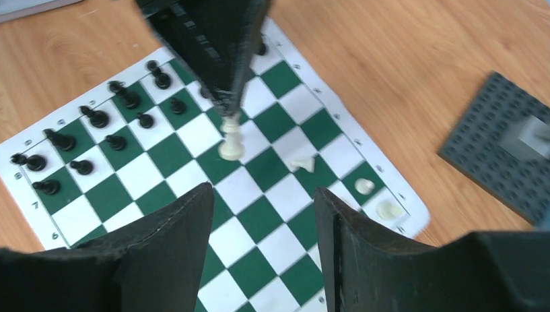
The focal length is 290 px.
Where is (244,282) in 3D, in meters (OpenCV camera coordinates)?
(-0.030, 0.124, 0.285)

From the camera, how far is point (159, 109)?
12.41 inches

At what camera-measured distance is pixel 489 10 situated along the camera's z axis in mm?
368

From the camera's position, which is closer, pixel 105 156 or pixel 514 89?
pixel 105 156

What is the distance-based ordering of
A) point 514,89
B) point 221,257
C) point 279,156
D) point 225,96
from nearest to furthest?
point 225,96 → point 221,257 → point 279,156 → point 514,89

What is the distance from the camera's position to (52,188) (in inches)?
11.28

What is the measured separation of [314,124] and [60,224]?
0.280 m

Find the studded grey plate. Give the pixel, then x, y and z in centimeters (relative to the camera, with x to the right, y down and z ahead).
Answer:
(503,158), at (25.4, 0.2, 31.7)

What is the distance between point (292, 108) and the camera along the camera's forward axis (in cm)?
32.4

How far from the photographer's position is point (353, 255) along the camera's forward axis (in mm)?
73

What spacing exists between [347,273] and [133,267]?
0.177 ft

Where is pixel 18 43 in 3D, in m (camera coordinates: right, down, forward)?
(-0.290, -0.127, 0.323)

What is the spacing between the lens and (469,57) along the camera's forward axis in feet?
1.156

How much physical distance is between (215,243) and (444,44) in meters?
0.357

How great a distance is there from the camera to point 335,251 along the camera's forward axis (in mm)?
93

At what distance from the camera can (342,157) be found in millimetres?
316

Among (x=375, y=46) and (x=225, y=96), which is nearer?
(x=225, y=96)

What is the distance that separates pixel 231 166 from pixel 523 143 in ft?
0.996
